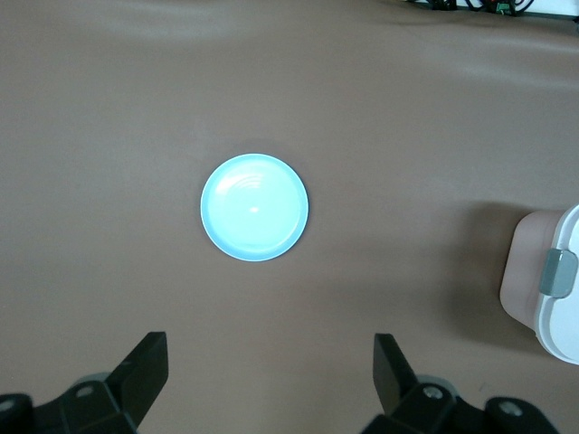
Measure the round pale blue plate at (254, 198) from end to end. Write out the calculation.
Real span ≈ 18.4 cm
Opposite edges: (201, 207), (308, 207)
Apparent span = 308 - 201 = 107 px
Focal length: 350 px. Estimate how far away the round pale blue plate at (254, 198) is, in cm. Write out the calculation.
Depth = focal length · real span / apparent span = 350 · 18.4 / 107 = 60.2 cm
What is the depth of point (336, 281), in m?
0.627
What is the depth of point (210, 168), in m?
0.617
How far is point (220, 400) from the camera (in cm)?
63.7
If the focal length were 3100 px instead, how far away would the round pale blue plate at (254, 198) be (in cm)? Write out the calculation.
Depth = focal length · real span / apparent span = 3100 · 18.4 / 107 = 533.1 cm
